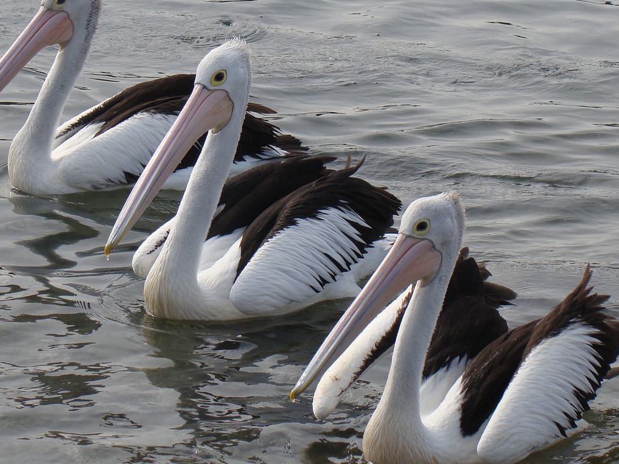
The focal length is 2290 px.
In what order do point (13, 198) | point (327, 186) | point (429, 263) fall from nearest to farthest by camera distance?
point (429, 263)
point (327, 186)
point (13, 198)

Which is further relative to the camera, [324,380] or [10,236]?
[10,236]

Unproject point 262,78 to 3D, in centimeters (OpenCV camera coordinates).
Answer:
(-32, -107, 1584)

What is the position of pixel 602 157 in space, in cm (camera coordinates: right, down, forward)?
(176, -45, 1373)

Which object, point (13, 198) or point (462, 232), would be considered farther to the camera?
point (13, 198)

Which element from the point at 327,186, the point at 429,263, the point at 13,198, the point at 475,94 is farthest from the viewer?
the point at 475,94

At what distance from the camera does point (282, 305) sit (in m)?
9.85

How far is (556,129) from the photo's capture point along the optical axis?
1455cm

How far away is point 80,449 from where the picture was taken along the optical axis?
7.67 meters

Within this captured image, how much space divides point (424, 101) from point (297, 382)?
22.9 feet

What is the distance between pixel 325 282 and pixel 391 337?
80.3 inches

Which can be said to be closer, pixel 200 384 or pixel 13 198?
pixel 200 384

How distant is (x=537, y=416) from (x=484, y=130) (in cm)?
696

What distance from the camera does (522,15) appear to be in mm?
19071

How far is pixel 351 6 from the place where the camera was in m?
19.3

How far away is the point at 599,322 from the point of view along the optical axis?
8037 millimetres

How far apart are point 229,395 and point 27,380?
29.9 inches

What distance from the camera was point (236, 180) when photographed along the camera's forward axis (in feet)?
35.5

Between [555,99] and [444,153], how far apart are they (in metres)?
2.21

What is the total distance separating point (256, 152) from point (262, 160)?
2.4 inches

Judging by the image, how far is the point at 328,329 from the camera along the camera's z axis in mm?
9908

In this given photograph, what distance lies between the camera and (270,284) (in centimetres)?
964

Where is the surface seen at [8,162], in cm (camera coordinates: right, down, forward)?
(-163, -38, 1238)
